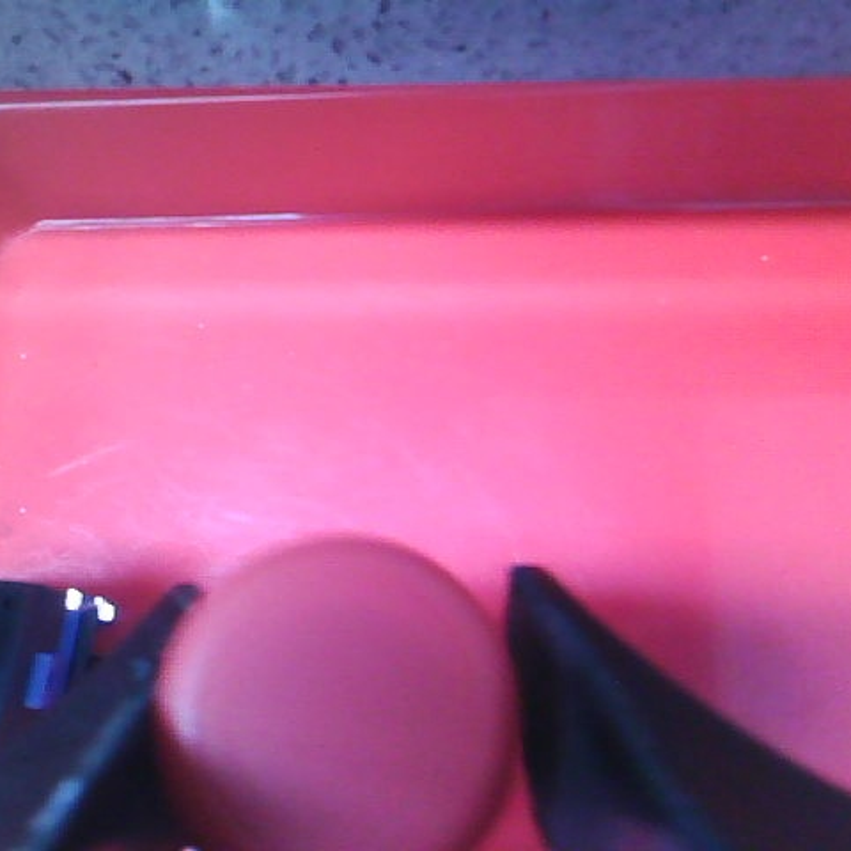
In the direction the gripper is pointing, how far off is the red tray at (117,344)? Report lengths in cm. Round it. Close to 9 cm.
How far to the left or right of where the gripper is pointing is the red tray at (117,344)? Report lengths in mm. From here, 54 mm left.
